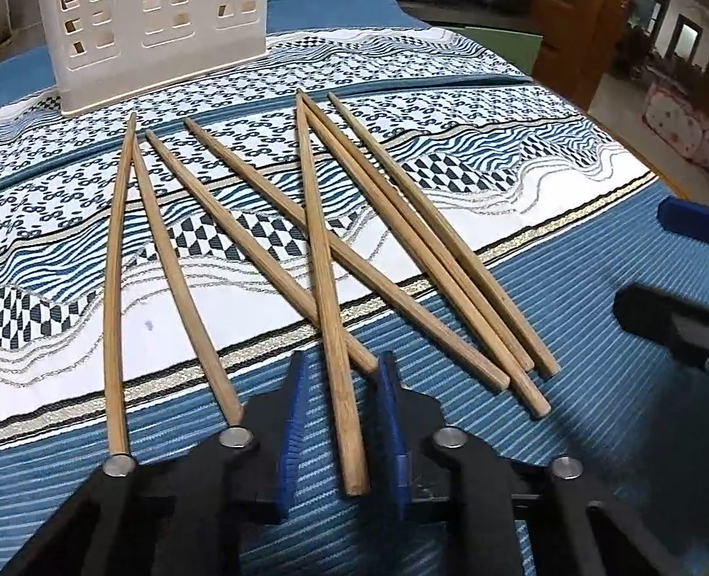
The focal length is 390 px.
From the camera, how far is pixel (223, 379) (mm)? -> It's roughly 125 millimetres from the lens.
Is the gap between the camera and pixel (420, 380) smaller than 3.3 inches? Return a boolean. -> false
